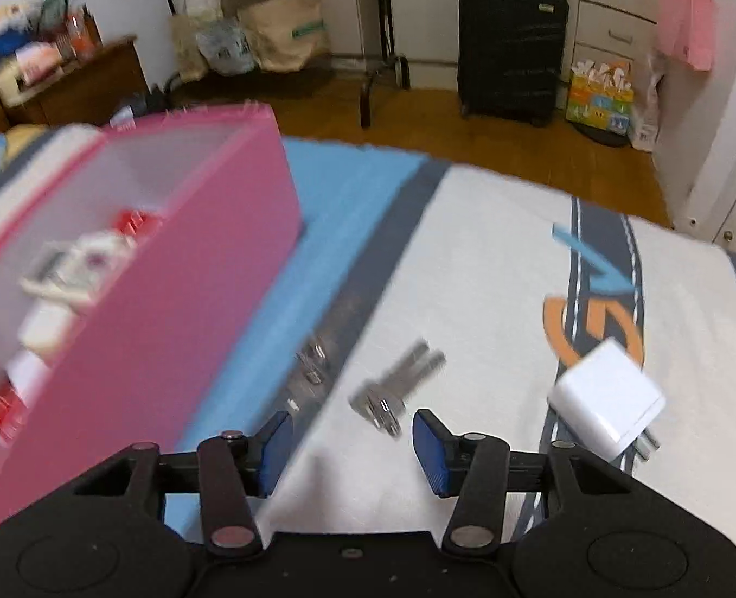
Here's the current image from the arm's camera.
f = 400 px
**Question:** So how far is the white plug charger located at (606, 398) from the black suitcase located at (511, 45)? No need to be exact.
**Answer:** approximately 131 cm

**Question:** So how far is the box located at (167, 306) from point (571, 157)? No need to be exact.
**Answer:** approximately 135 cm

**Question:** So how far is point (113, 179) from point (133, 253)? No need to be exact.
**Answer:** approximately 24 cm

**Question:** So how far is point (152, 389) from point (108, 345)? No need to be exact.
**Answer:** approximately 4 cm

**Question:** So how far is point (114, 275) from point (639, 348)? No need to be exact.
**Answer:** approximately 31 cm

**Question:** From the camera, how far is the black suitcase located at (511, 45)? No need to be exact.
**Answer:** approximately 108 cm

